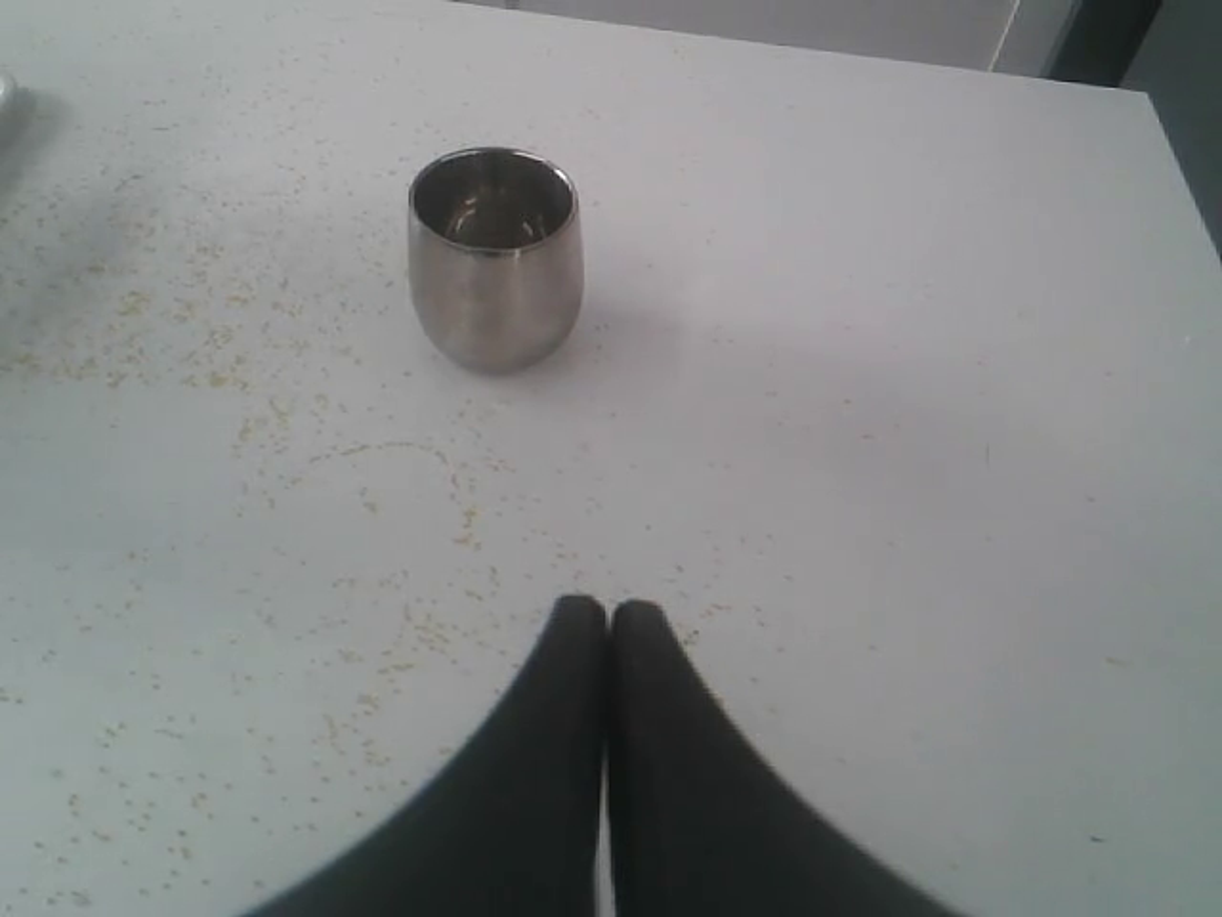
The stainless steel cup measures 6.9 cm across.
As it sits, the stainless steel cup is 7.6 cm tall.
